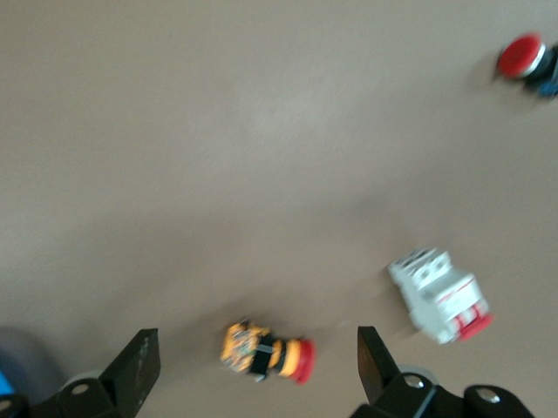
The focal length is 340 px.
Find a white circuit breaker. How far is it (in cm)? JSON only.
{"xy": [439, 293], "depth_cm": 27.8}
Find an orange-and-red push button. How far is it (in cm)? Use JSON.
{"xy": [267, 351], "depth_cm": 28.5}
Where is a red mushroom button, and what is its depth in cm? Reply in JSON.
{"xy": [524, 57], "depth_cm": 31.5}
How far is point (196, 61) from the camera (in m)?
0.283
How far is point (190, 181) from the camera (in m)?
0.290
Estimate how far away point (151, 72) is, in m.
0.276
